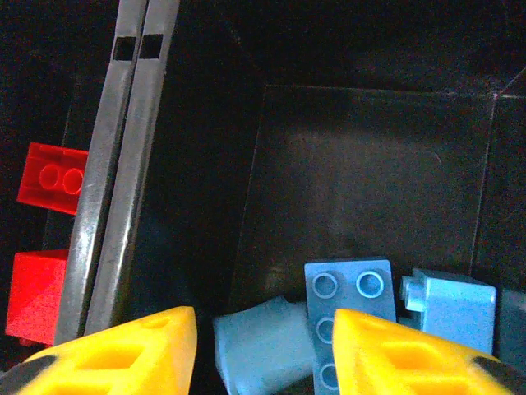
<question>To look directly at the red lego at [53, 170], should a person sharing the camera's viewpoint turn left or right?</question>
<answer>left</answer>
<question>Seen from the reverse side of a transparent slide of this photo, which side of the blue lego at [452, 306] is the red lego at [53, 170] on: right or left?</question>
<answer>right</answer>
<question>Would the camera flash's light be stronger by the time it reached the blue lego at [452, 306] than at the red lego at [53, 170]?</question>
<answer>yes</answer>
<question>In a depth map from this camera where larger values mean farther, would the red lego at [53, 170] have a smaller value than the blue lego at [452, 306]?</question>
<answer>no</answer>
